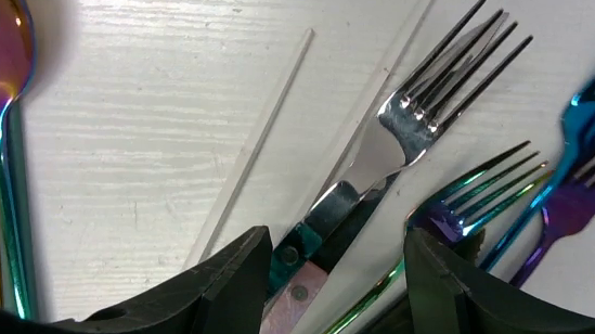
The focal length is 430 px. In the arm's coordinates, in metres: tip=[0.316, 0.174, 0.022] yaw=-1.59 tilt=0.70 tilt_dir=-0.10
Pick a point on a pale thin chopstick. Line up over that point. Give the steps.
Pale thin chopstick: pixel (362, 111)
Where the gripper would land: (333, 224)
Gap right in the picture ≈ 0.011 m
Gap up in the picture ≈ 0.042 m
Picture right, in the arm's axes = (cos(yaw), sin(yaw)) = (cos(-1.59), sin(-1.59)) = (-0.019, -1.000)
Picture up, in the arm's axes = (-sin(yaw), cos(yaw)) = (1.000, -0.019)
Move = gap right × picture right + gap up × picture up = 0.011 × (-0.019, -1.000) + 0.042 × (1.000, -0.019) = (0.042, -0.012) m
Target = tip + move = (0.316, 0.174) + (0.042, -0.012) = (0.358, 0.162) m
Length of the move = √(0.042² + (-0.012)²) = 0.044 m
Lined up before moving (within 0.02 m)? 0.044 ≥ 0.02, so no
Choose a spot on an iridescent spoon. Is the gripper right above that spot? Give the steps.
Iridescent spoon: pixel (12, 26)
Where the gripper would land: (333, 224)
Gap right in the picture ≈ -0.109 m
Gap up in the picture ≈ 0.073 m
Picture right, in the arm's axes = (cos(yaw), sin(yaw)) = (cos(-1.59), sin(-1.59)) = (-0.019, -1.000)
Picture up, in the arm's axes = (-sin(yaw), cos(yaw)) = (1.000, -0.019)
Move = gap right × picture right + gap up × picture up = -0.109 × (-0.019, -1.000) + 0.073 × (1.000, -0.019) = (0.075, 0.108) m
Target = tip + move = (0.316, 0.174) + (0.075, 0.108) = (0.391, 0.282) m
Length of the move = √(0.075² + 0.108²) = 0.131 m
Lined up (within 0.02 m)? 0.131 ≥ 0.02, so no
